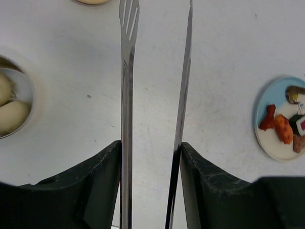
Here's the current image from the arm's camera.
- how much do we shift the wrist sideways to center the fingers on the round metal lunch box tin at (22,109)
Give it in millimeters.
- left: 194 mm
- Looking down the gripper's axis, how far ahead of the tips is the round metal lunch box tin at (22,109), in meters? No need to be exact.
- about 0.12 m
